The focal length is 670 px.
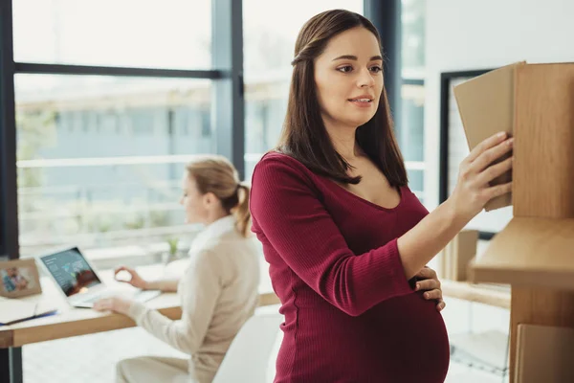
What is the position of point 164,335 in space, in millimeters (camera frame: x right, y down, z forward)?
(-415, 486, 2266)

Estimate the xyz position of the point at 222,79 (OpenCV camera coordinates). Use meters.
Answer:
(-0.33, -0.57, 3.43)

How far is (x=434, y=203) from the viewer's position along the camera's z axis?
134 inches

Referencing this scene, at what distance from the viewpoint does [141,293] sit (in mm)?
2670

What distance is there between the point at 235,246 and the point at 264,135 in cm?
144

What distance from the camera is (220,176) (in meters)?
2.48

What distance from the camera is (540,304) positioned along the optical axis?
1.00m

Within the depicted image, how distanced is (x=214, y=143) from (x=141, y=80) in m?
0.50

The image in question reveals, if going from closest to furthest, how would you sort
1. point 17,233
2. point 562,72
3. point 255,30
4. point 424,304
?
1. point 562,72
2. point 424,304
3. point 17,233
4. point 255,30

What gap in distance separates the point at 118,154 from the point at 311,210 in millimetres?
2554

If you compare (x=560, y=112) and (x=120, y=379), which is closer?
(x=560, y=112)

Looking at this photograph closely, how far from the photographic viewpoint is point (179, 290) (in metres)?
2.49

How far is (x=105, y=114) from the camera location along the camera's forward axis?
11.3ft

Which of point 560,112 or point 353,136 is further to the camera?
point 353,136

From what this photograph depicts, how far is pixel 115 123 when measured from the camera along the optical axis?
139 inches

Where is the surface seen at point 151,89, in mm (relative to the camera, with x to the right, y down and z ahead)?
(-688, -518, 3412)

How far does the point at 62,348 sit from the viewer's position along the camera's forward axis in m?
3.57

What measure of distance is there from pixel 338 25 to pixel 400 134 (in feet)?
8.79

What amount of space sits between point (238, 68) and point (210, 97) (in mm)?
251

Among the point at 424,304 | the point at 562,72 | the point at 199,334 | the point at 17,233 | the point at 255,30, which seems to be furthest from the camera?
the point at 255,30

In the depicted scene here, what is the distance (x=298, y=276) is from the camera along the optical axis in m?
1.19

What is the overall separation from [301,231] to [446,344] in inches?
16.4

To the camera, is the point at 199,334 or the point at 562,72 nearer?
the point at 562,72
